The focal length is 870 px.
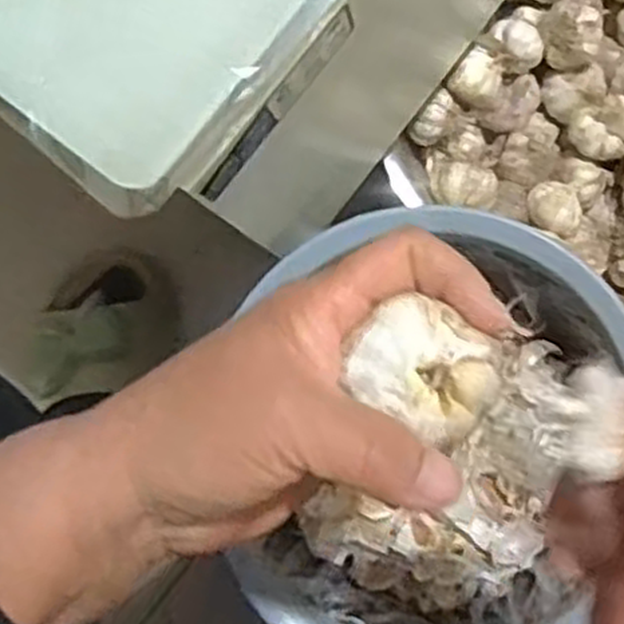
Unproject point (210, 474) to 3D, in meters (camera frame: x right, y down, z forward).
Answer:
(-0.026, 0.042, 0.245)

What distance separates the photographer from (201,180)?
34.8cm

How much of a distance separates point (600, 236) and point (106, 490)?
20.12 inches

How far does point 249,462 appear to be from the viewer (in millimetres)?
242

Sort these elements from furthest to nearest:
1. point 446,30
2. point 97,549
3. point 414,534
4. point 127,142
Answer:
point 446,30, point 414,534, point 127,142, point 97,549

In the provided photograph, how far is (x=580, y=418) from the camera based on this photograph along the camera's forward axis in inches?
9.20

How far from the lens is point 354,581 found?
1.768ft

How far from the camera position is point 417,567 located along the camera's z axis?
0.528m

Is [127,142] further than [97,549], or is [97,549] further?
[127,142]

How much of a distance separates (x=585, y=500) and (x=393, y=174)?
1.319 ft

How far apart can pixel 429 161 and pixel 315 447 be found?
469 mm

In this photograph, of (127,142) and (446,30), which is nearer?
(127,142)

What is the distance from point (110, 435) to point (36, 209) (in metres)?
0.587

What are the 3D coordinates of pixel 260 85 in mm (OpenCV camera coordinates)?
(-19, -84, 316)

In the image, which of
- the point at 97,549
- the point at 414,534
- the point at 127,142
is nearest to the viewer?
the point at 97,549

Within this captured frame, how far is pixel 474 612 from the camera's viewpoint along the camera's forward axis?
0.506 m

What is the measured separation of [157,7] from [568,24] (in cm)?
39.9

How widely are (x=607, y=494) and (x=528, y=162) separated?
1.474 feet

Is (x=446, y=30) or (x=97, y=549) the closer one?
(x=97, y=549)

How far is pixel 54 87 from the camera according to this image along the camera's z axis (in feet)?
1.047

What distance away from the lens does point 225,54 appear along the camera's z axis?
0.313 meters

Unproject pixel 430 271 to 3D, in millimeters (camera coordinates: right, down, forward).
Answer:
(38, -13, 271)

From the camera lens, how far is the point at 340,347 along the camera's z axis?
0.267 m
